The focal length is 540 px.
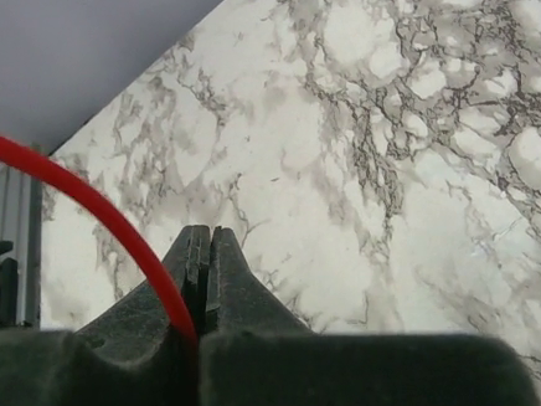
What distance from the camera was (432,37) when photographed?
358 millimetres

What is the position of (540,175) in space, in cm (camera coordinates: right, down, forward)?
(13.1, -1.4, 27.0)

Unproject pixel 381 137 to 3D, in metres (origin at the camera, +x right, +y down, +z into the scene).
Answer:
(0.069, -0.041, 0.341)

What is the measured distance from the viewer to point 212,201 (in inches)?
15.86

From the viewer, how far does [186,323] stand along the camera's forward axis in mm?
84

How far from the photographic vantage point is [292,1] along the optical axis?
481 millimetres

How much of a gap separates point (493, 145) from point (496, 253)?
0.063 metres

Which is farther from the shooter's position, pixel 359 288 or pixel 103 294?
pixel 103 294

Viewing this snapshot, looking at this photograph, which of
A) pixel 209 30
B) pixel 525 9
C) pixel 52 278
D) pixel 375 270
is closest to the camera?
pixel 375 270

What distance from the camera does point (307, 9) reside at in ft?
1.511

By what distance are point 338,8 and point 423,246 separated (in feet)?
0.776

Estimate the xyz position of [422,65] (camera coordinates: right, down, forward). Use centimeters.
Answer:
(9.8, -8.9, 35.0)

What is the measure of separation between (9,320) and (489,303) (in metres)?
0.411

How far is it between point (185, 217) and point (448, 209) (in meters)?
0.200

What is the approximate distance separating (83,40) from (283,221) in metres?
0.389

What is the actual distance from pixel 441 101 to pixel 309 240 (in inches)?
4.52

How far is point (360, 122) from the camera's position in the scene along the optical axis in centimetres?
35.7

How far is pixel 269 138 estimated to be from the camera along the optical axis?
1.317ft

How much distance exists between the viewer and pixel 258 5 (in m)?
0.512

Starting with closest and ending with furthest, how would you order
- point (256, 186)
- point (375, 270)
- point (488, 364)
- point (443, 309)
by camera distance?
point (488, 364)
point (443, 309)
point (375, 270)
point (256, 186)

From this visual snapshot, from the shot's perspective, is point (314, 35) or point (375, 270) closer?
point (375, 270)

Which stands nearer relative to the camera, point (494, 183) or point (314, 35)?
point (494, 183)

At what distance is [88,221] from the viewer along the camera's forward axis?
49.1cm
